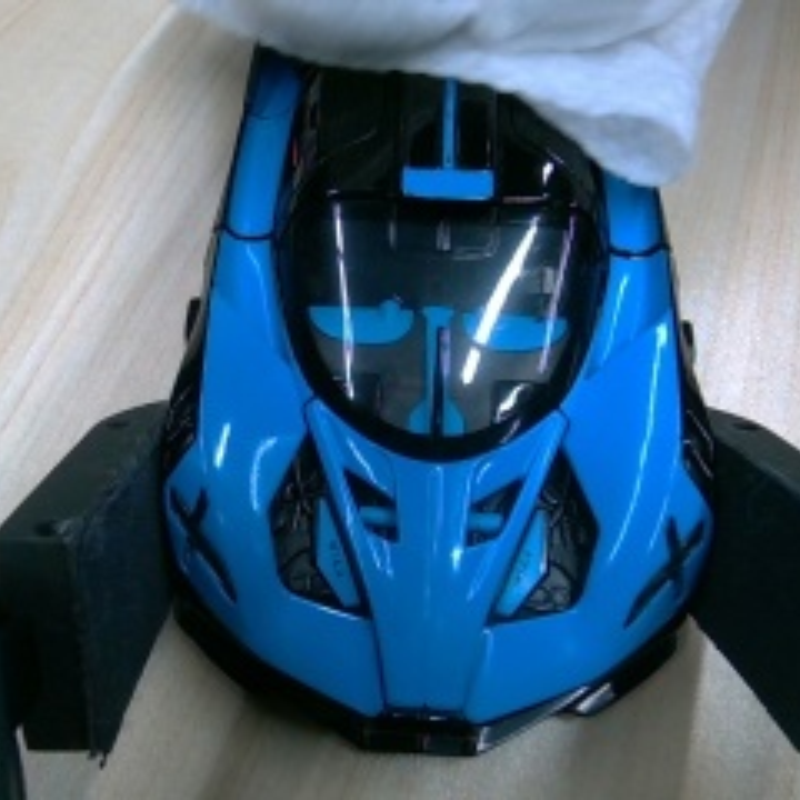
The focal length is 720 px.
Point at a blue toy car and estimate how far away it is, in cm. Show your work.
Position in the image: (438, 435)
Edge pixels: (379, 749), (520, 104)
Size in the image = √((520 − 379)² + (749 − 104)²) = 660 px
Actual size ≈ 7.6 cm
Distance from the camera = focal length × actual size ÷ size in the image = 720 × 7.6 ÷ 660 = 8.3 cm
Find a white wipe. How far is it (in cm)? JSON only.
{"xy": [605, 58], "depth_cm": 8.7}
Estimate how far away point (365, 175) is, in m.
0.086
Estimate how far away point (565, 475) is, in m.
0.076
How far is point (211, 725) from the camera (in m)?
0.094
